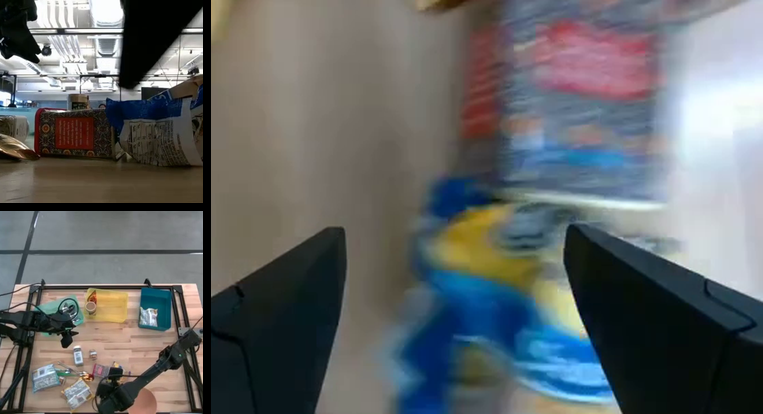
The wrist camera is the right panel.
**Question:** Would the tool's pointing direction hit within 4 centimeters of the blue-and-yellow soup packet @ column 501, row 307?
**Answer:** Yes.

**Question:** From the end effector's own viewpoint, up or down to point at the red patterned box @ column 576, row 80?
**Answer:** Up.

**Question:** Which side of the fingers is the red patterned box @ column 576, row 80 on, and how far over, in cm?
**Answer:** Right: 4 centimeters.

